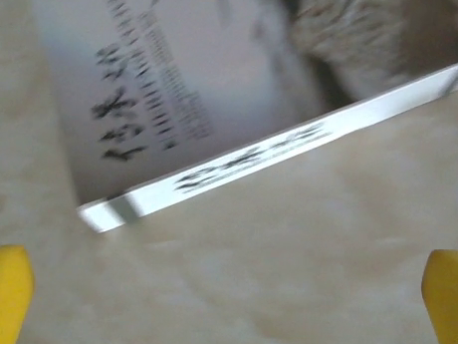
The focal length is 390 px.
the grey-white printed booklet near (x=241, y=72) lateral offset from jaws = Right: 0.8 centimetres.
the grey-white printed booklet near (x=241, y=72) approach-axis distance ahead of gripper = 15.7 centimetres.
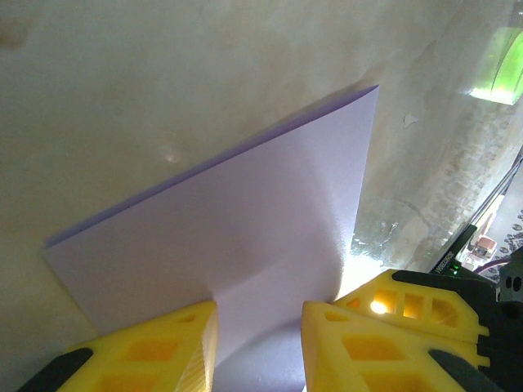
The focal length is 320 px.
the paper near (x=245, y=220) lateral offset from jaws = Left: 0.4 centimetres.
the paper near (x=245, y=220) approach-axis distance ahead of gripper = 0.7 centimetres.
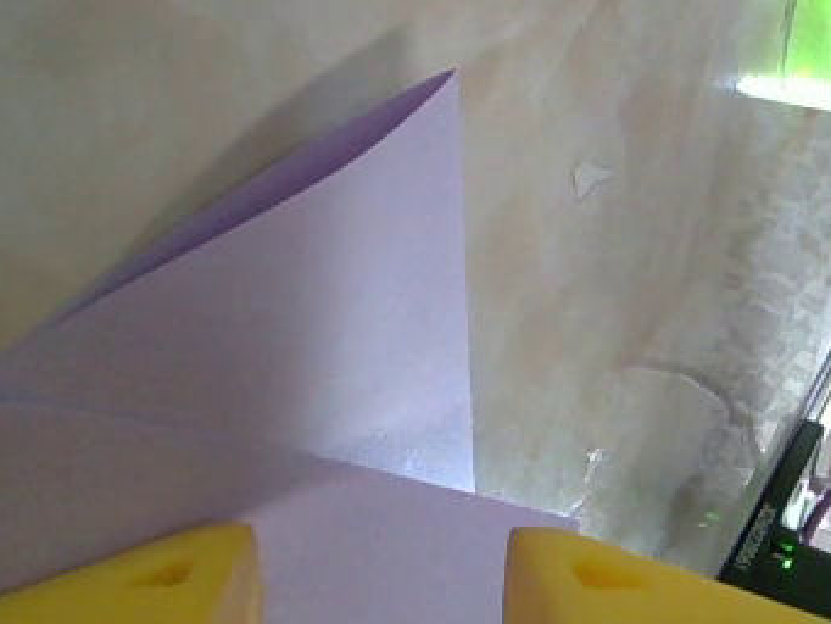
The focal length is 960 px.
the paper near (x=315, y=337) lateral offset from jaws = Left: 0.7 centimetres.
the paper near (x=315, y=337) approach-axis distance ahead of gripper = 1.8 centimetres.
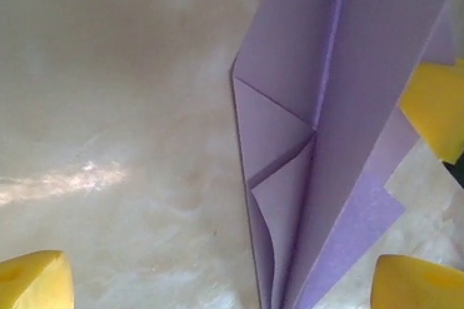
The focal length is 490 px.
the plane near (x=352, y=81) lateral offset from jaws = Right: 4.5 centimetres.
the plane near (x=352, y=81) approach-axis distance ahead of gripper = 8.8 centimetres.
